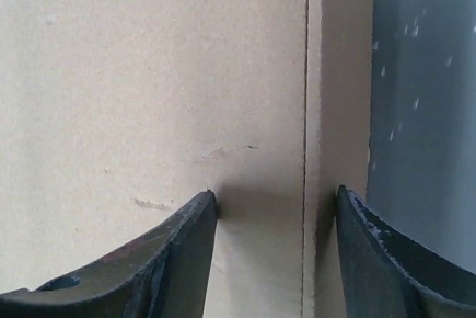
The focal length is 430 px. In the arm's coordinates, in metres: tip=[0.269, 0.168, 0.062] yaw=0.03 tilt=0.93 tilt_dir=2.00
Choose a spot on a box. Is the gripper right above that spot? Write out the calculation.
Box: at (97, 101)
Going straight down, the gripper lands at: (275, 199)
Offset right in the image ~ -0.071 m
Offset up in the image ~ 0.034 m
Image right, in the arm's axes = (cos(yaw), sin(yaw)) = (cos(0.03), sin(0.03)) = (1.000, 0.030)
Image up, in the arm's axes = (-sin(yaw), cos(yaw)) = (-0.030, 1.000)
Move = offset right * image right + offset up * image up = -0.071 * (1.000, 0.030) + 0.034 * (-0.030, 1.000) = (-0.072, 0.032) m
Goal = tip + move = (0.269, 0.168) + (-0.072, 0.032) = (0.197, 0.200) m
Distance to move = sqrt((-0.072)**2 + 0.032**2) = 0.079 m
Lined up (within 0.02 m)? 0.079 >= 0.02, so no
